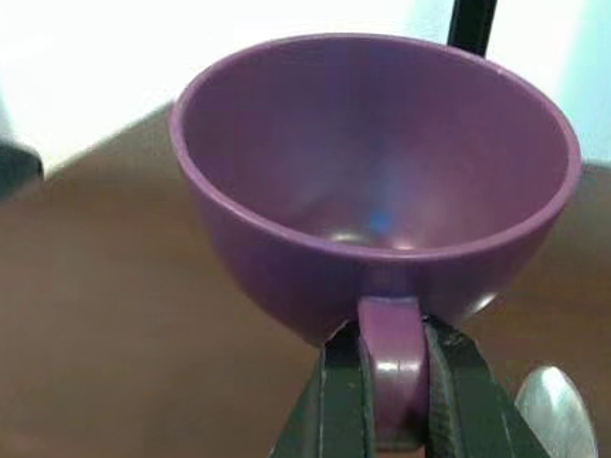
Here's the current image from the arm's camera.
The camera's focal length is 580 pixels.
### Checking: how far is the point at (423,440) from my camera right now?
9.2 cm

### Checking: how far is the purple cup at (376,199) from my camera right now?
19.1 cm

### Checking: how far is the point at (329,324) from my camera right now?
11.4 cm

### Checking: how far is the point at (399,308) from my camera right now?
10.1 cm

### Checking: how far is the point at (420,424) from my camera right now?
9.1 cm

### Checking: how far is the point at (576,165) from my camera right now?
12.0 cm

